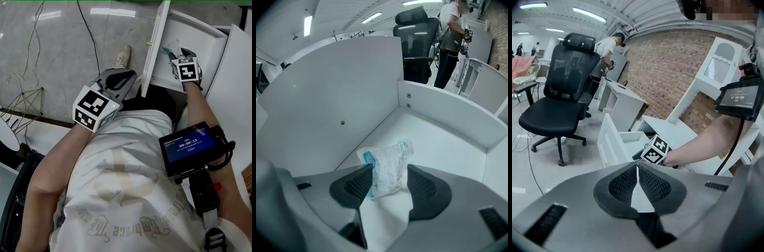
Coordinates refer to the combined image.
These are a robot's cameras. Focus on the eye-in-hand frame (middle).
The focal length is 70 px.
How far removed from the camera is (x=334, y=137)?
11.7 cm

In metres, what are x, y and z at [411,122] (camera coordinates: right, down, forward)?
(0.079, -0.010, 0.190)

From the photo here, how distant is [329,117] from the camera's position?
99 mm

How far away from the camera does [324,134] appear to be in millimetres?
102

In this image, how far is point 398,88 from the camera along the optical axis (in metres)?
0.185

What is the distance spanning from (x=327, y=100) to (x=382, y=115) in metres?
0.126

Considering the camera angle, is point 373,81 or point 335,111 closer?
point 335,111

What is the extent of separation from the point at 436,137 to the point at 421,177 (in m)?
0.133

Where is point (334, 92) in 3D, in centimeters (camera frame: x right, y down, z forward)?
(-6.6, -4.6, 9.0)

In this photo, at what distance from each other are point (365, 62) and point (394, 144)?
0.167m

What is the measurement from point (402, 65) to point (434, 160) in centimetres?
23.3

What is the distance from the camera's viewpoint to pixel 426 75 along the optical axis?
423 mm

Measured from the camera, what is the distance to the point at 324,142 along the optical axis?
0.349 feet

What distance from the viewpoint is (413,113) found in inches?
7.86

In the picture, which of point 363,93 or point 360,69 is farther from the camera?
point 363,93

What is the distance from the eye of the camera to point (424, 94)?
0.486 ft

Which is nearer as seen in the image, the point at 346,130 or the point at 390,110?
the point at 346,130
